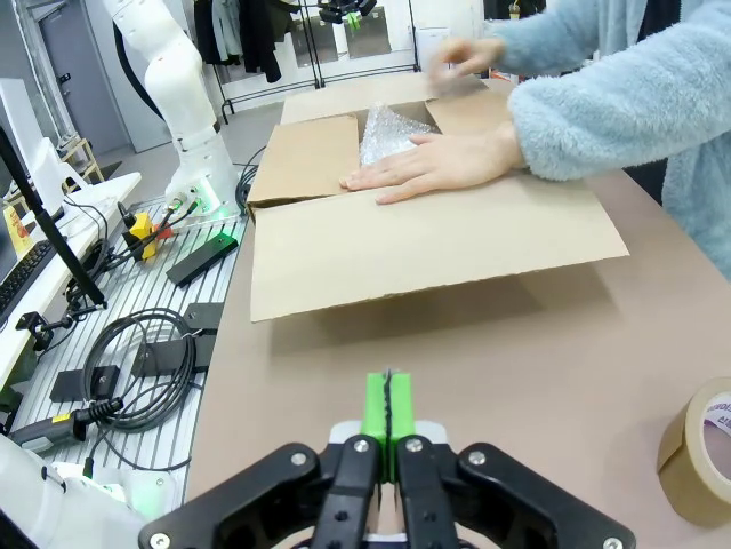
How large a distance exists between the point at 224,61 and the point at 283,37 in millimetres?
619

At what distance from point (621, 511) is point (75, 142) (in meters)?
3.67

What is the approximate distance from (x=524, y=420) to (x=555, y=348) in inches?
3.20

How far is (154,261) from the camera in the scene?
0.82m

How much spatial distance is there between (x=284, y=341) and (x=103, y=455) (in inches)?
14.15

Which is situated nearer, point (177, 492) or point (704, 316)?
point (704, 316)

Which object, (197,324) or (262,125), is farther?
(262,125)

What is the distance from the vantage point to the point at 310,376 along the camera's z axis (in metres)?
0.36

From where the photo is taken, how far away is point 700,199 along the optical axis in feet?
1.35

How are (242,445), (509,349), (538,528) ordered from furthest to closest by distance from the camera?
(509,349)
(242,445)
(538,528)

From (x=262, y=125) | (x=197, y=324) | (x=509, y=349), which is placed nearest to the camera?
(x=509, y=349)

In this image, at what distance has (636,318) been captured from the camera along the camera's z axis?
0.34 m

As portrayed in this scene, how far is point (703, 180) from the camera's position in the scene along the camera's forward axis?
397mm

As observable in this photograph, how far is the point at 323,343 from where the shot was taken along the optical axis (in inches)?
15.29

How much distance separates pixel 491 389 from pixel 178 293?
61.1 centimetres

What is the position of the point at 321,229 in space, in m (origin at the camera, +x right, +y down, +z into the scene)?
(-0.040, -0.049, 0.363)

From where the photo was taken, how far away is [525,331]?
0.36 meters

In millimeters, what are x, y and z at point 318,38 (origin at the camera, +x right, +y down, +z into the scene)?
(-479, -2476, 3587)

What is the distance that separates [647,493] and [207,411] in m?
0.38

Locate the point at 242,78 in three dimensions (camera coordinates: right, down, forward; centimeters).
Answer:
(-128.2, -214.2, 375.6)

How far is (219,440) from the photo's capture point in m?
0.32

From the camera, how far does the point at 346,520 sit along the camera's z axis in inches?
3.09

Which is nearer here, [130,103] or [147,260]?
[147,260]
